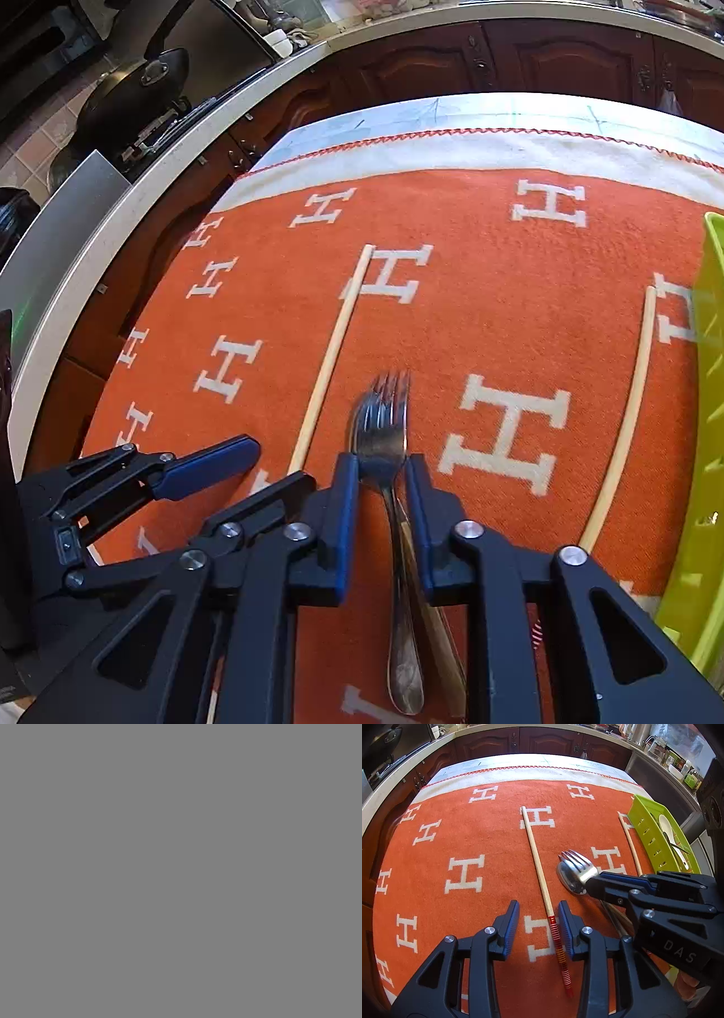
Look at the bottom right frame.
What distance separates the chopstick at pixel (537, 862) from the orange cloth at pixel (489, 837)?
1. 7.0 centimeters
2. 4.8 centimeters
1
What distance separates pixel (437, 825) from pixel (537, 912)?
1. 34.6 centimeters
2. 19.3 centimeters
2
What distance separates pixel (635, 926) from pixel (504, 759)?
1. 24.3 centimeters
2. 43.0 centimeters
2
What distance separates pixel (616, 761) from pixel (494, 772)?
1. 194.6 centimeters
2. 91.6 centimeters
2
